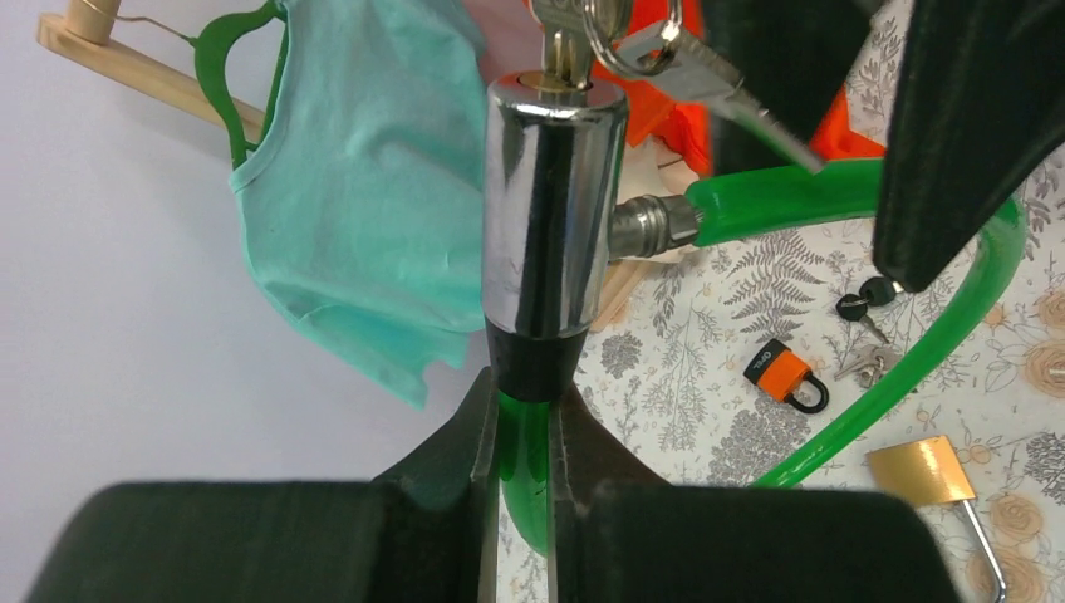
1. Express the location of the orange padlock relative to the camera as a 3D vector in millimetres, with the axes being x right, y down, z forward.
[225, 60, 483]
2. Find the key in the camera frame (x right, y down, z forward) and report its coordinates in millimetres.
[5, -38, 74]
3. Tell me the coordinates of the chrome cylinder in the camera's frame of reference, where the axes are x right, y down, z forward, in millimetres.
[3, -14, 80]
